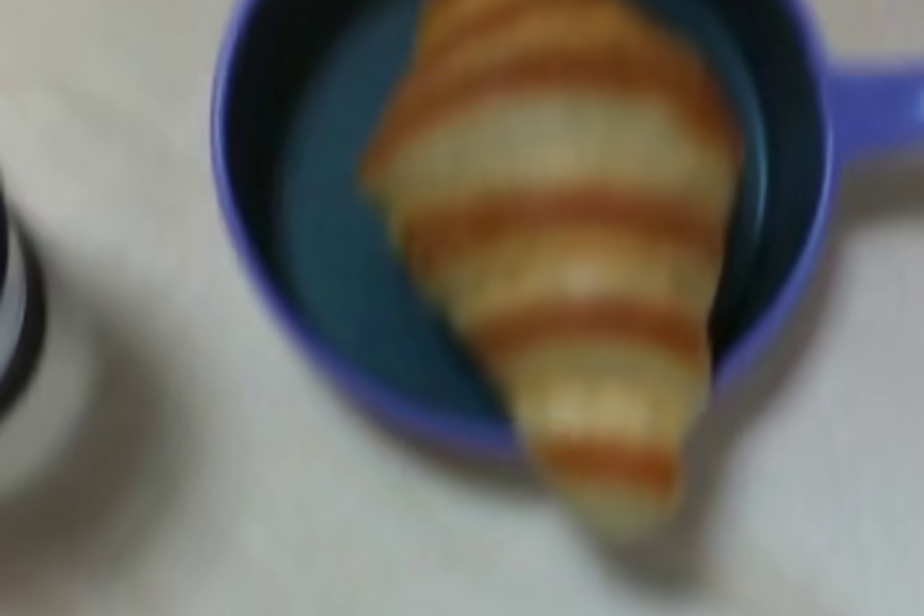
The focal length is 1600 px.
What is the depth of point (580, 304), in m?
0.34
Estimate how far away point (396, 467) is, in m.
0.40
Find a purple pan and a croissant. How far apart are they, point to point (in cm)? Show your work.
Purple pan: at (327, 14), depth: about 38.6 cm
Croissant: at (554, 156), depth: about 33.2 cm
Difference across the image: about 6.8 cm
Depth difference = 38.6 - 33.2 = 5.4 cm
Straight-line distance = sqrt(difference across the image^2 + depth difference^2) = sqrt(6.8^2 + 5.4^2) = 8.7 cm
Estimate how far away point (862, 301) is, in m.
0.41
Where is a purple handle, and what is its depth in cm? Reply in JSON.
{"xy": [888, 106], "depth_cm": 37.4}
